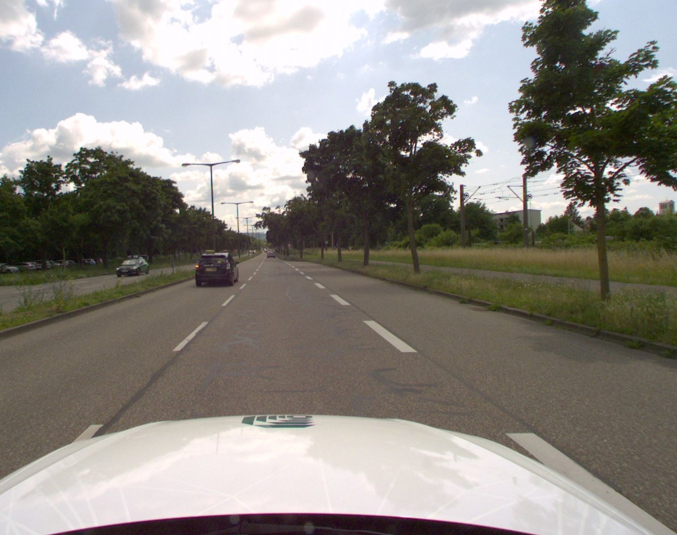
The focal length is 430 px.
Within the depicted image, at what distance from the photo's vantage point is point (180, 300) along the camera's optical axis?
13.5 m

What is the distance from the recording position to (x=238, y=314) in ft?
34.7

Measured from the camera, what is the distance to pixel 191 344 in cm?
702

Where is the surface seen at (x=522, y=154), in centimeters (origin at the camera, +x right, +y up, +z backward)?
(449, 282, -1159)

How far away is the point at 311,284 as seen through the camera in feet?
65.6

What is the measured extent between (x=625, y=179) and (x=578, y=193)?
1011 mm

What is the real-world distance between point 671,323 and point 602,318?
1331mm

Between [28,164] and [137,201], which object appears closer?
[137,201]

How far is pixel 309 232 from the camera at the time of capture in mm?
67645

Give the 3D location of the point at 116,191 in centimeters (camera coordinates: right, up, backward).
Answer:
(-2327, 777, -4168)

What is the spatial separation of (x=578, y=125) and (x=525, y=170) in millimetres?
1355

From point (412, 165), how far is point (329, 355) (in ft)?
52.5

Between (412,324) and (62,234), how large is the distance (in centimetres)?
3567

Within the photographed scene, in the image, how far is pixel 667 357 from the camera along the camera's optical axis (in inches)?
269

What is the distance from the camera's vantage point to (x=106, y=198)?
41199mm

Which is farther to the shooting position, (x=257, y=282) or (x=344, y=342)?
(x=257, y=282)

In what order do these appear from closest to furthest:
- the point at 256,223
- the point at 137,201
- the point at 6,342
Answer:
1. the point at 6,342
2. the point at 137,201
3. the point at 256,223

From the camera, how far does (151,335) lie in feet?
25.6

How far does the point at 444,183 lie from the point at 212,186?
82.1 ft

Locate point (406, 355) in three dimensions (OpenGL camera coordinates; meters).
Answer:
(0.94, -1.26, -6.60)

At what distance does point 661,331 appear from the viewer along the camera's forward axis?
298 inches

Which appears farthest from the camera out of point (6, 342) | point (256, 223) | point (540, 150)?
point (256, 223)

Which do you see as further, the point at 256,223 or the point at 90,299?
the point at 256,223
